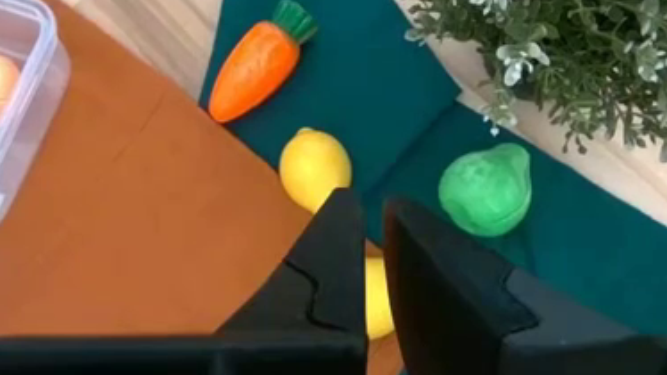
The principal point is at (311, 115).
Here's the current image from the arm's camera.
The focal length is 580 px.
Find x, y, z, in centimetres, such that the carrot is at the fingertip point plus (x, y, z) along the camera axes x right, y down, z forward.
(-4.2, -5.3, 26.2)
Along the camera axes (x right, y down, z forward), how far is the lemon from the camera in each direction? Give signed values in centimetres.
(0.6, 3.0, 34.4)
